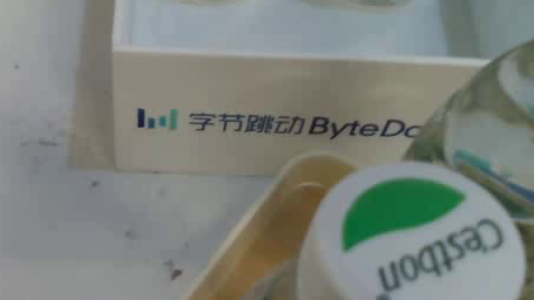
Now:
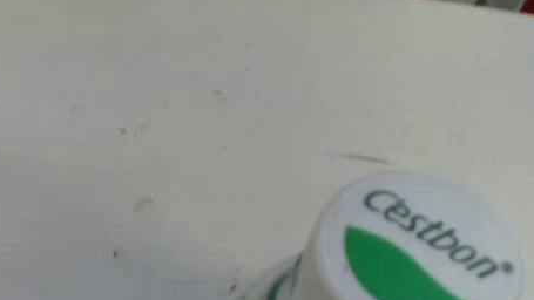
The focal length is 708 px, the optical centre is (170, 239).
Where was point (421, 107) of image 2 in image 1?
out of view
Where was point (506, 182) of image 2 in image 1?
out of view
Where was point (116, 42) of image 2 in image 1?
out of view
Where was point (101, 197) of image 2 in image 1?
out of view
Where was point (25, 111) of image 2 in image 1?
out of view
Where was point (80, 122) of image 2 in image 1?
out of view
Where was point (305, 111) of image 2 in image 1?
out of view
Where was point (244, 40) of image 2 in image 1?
out of view
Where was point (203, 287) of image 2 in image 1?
out of view
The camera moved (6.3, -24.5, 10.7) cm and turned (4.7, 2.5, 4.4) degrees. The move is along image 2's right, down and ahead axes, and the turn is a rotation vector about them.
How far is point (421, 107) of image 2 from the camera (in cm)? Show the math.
Same point in image 1: out of view, so can't triangulate
Depth by eye ≈ 47.2 cm
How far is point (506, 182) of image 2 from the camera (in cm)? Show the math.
Same point in image 1: out of view, so can't triangulate
Depth by eye ≈ 43.8 cm
